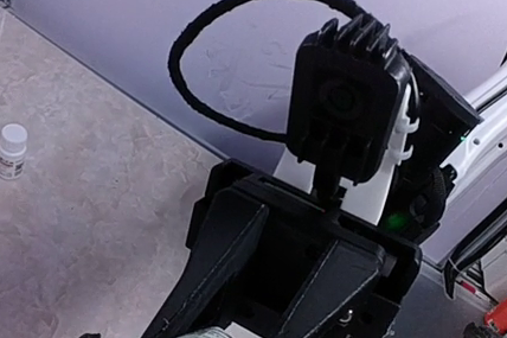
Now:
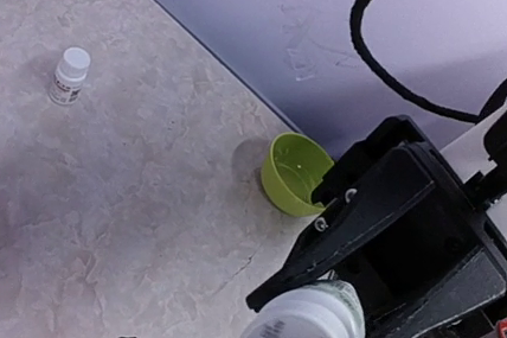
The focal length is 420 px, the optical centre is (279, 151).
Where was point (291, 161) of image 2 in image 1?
hidden
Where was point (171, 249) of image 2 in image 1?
[129, 301]
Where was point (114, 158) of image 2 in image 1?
[64, 223]
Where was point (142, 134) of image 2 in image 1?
[88, 196]
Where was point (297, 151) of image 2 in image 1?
hidden
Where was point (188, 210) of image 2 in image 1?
[142, 261]
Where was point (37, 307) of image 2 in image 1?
out of view
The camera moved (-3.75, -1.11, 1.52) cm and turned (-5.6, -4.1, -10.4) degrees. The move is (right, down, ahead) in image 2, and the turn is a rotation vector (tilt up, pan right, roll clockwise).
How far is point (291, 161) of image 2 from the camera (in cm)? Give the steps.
Match in image 1: hidden, so can't triangulate
Depth by eye ≈ 56.5 cm
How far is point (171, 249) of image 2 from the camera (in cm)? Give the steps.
Match in image 1: (129, 301)
Lens distortion: too large to triangulate
Depth by eye ≈ 39.2 cm
